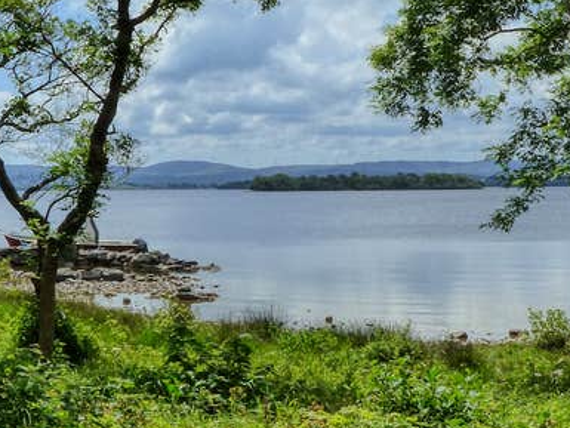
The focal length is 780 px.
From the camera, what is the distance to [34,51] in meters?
14.2

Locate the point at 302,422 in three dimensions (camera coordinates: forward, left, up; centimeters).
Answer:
(887, -20, -232)

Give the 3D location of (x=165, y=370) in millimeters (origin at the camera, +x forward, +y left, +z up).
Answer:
(11558, 1752, -2284)

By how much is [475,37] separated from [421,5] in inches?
54.7

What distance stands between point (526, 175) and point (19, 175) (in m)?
11.1

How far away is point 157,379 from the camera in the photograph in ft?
36.9

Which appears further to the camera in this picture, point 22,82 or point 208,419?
point 22,82

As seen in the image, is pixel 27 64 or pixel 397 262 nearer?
pixel 27 64

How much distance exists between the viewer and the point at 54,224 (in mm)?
15531

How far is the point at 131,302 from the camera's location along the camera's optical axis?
32.3 meters

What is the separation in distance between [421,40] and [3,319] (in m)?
11.5

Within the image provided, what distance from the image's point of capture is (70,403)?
794cm

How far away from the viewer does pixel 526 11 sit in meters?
16.5

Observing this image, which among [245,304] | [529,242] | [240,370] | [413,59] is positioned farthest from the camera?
[529,242]

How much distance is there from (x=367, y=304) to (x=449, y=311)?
4132 mm

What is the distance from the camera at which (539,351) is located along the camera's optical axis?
20183mm

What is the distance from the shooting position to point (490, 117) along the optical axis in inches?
659

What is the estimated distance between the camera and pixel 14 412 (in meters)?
7.50

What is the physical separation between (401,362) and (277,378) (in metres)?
2.17

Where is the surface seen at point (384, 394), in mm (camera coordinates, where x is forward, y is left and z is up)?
(11003, -1379, -2500)

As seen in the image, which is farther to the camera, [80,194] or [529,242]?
[529,242]

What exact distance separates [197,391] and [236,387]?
1.20 metres

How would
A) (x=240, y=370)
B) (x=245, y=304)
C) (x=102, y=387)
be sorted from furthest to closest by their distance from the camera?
(x=245, y=304)
(x=240, y=370)
(x=102, y=387)
